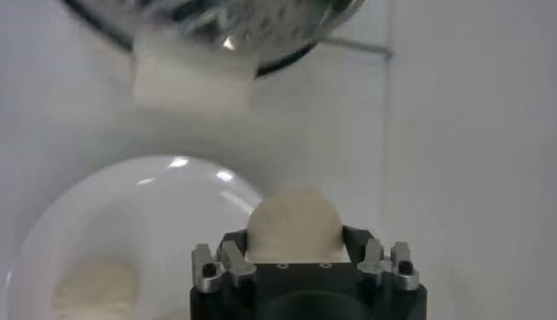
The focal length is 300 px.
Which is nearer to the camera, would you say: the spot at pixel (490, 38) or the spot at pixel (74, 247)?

It's the spot at pixel (74, 247).

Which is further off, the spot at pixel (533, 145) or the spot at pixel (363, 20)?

The spot at pixel (363, 20), by depth.

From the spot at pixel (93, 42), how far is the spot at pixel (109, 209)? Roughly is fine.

About 19 centimeters apart.

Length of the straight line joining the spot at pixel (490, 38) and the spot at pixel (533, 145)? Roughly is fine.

I'd say 16 centimeters.

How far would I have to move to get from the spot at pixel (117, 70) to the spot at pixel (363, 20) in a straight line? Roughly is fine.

Approximately 38 centimeters.

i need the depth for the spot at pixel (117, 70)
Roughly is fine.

I'd say 35 centimeters.

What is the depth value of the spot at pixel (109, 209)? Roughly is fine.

Roughly 34 centimeters.

